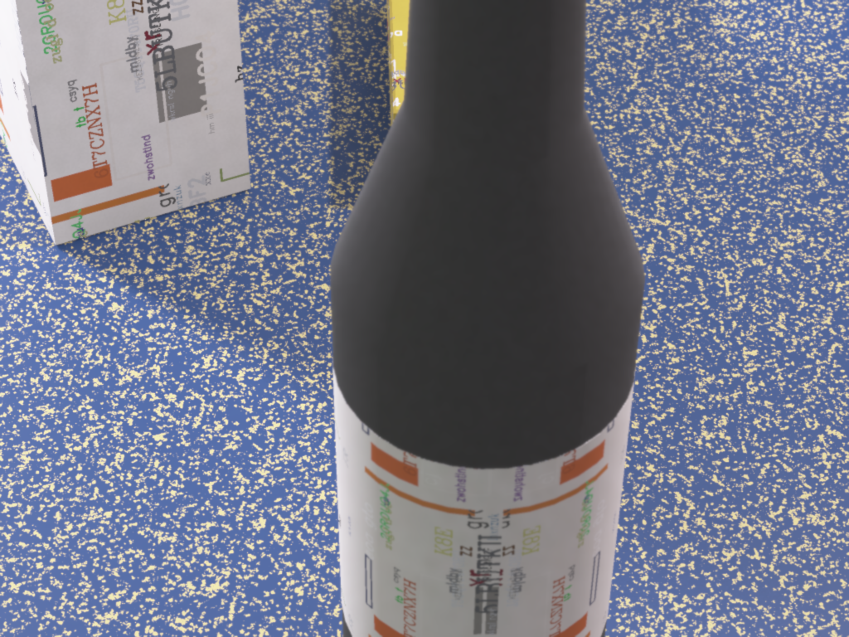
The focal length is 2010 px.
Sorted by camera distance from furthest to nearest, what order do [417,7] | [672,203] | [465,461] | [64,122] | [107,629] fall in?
[672,203], [64,122], [107,629], [465,461], [417,7]

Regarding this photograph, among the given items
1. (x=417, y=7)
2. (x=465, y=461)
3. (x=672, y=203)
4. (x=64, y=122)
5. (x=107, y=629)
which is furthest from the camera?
(x=672, y=203)

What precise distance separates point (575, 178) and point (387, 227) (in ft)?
0.114

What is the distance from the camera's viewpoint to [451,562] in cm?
39.8

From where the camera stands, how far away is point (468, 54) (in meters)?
0.330

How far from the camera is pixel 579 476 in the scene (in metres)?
0.388

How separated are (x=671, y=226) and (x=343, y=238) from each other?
240 mm

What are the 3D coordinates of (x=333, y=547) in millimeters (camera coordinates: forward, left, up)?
(512, 23, -58)

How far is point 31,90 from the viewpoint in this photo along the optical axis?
55.2 cm

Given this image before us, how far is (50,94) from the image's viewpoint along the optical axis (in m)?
0.556

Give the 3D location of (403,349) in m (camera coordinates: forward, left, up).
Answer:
(0.363, 0.004, -0.006)

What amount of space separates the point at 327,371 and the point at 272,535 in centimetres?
6.0

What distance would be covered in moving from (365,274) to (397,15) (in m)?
0.260

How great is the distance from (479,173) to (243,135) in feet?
0.853

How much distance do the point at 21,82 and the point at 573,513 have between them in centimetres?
24.2

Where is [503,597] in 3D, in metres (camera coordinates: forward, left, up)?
(0.405, -0.016, -0.056)

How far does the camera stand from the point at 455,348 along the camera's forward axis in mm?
359

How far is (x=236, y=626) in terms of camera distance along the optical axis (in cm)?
49.3

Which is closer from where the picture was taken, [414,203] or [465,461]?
[414,203]

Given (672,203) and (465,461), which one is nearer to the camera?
(465,461)

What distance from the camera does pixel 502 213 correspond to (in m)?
0.348

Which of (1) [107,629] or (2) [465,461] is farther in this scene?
(1) [107,629]

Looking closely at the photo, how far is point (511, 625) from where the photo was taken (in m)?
0.412
